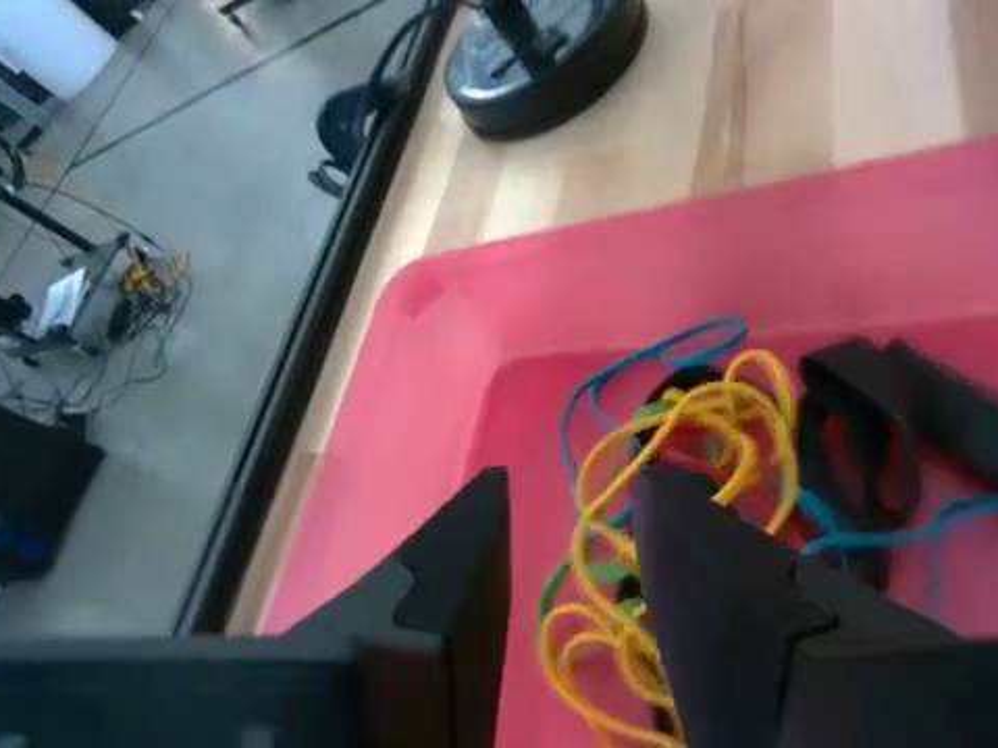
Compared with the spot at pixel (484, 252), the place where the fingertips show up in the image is lower.
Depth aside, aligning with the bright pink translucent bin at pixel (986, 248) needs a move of 12.3 centimeters right and 2.6 centimeters up.
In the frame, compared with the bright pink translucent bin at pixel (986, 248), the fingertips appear lower.
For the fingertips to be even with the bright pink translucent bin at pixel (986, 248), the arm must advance 9.3 centimeters.
